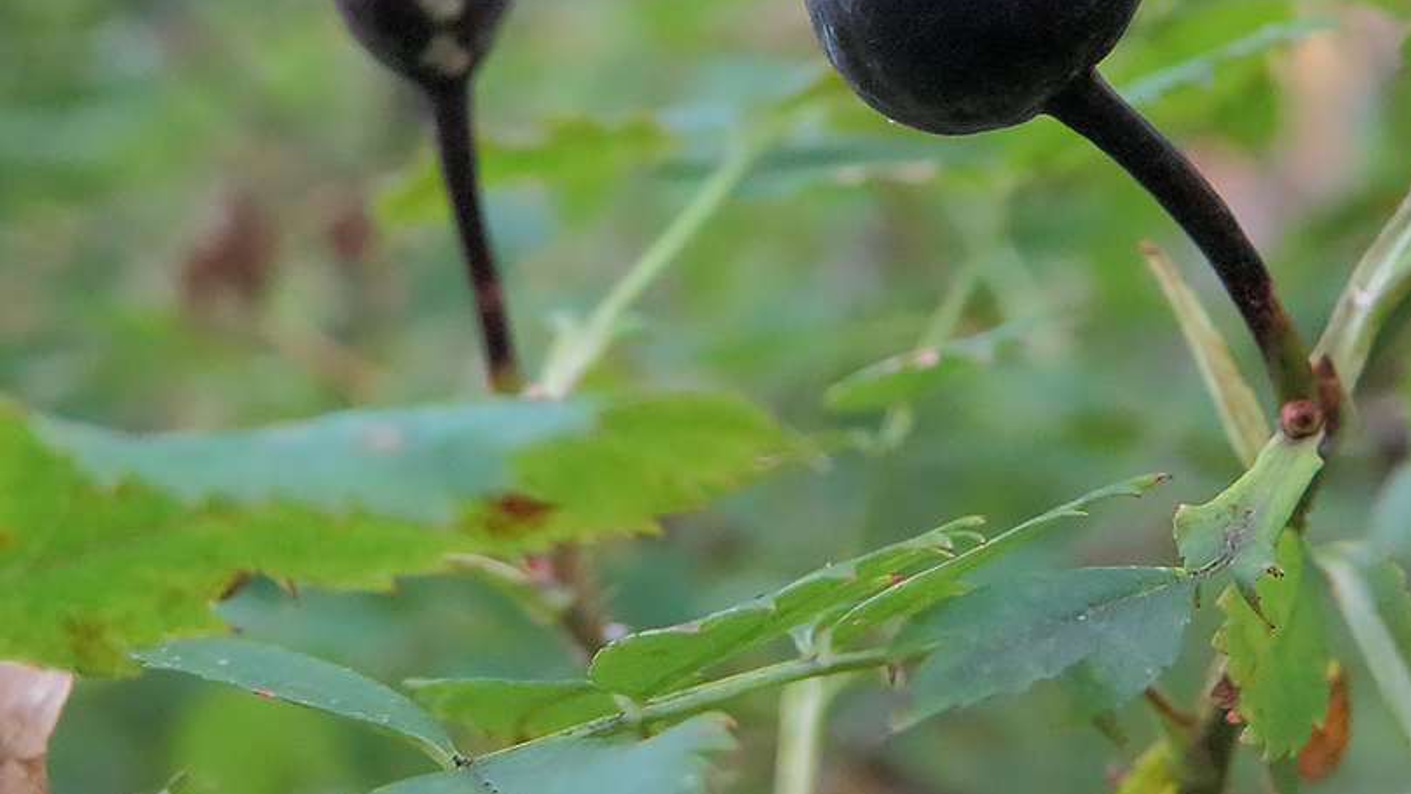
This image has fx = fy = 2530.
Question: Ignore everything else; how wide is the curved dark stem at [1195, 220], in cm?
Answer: 0.2 cm.

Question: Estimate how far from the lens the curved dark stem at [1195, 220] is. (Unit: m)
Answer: 0.089 m.

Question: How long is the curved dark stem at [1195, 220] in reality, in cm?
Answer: 1.4 cm.

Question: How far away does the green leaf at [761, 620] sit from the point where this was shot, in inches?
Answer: 3.4 in.

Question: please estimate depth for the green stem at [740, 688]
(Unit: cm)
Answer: 8.6 cm.

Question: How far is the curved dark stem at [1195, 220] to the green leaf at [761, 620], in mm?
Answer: 21 mm.

